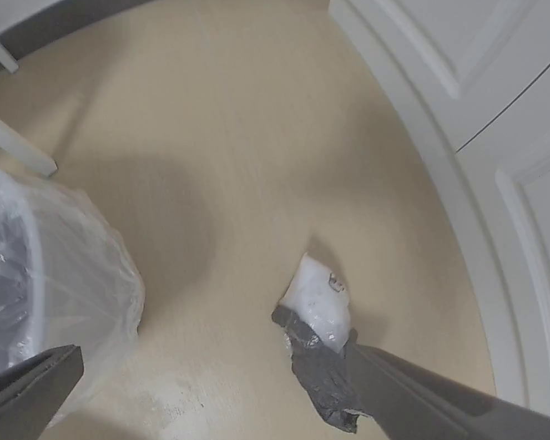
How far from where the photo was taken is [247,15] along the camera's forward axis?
52.1 cm

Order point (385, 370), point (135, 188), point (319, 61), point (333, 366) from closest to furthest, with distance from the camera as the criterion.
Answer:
point (385, 370)
point (333, 366)
point (135, 188)
point (319, 61)

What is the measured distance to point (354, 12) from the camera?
44.9 centimetres

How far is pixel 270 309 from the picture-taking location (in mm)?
384

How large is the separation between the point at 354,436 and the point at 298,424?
0.08 meters

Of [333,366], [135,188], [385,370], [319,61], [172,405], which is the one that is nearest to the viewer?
[385,370]

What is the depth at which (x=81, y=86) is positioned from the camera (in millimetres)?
458

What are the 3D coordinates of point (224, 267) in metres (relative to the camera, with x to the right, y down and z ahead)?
(-0.069, 0.067, 0.393)

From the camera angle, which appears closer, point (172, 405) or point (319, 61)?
point (172, 405)

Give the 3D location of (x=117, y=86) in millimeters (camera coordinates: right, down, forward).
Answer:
(-291, -258, 460)

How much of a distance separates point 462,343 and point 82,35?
958 millimetres

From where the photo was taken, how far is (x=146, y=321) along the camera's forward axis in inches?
14.37

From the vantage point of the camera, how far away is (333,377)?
272 millimetres

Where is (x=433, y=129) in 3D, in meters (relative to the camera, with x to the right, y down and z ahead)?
(0.237, -0.128, 0.396)

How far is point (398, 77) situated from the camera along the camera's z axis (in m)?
0.42

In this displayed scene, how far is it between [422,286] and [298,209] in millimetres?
214

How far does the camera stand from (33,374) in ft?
0.17

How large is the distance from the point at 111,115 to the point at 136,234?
23.7 cm

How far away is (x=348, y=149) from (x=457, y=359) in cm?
36.0

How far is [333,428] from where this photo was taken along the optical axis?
13.77 inches

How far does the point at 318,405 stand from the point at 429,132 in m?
0.39

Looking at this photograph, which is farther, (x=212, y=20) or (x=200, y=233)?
(x=212, y=20)

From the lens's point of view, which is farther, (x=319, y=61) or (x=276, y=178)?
(x=319, y=61)
